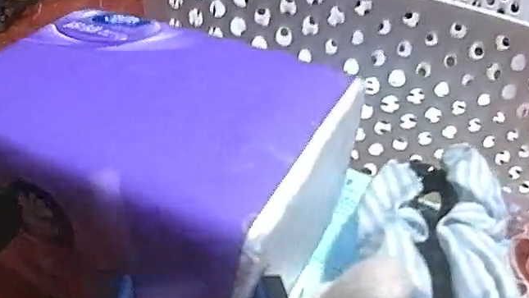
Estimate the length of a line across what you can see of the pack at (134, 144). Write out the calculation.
True span ≈ 9.9 cm
Edges: (49, 289), (200, 32)
Apparent span = √((200 - 49)² + (289 - 32)²) = 298 px
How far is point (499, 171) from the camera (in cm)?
24.0
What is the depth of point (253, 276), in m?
0.103
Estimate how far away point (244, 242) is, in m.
0.097
